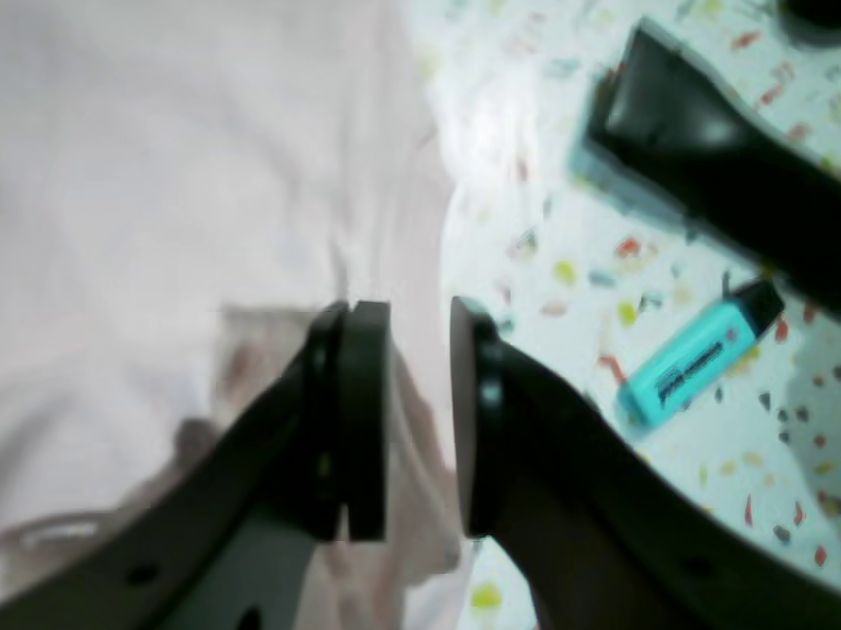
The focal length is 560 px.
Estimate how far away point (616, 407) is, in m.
0.260
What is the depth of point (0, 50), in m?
0.196
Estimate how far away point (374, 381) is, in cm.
8.9
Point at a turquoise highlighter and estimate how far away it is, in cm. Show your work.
Location: (693, 358)
Endpoints: (683, 329), (722, 373)
Apparent size = sqrt((722 - 683)^2 + (373 - 329)^2) = 59 px
Actual size ≈ 2.8 cm
Distance from the camera = focal length * actual size / apparent size = 560 * 2.8 / 59 = 26.6 cm
